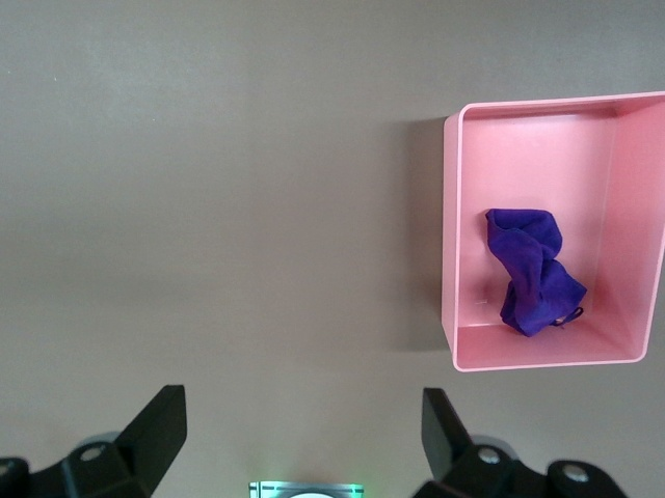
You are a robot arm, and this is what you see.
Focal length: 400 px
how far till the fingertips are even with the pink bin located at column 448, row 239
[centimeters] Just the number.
35.8
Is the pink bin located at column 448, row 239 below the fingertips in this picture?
no
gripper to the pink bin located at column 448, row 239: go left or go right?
right
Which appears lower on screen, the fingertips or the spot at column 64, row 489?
the spot at column 64, row 489
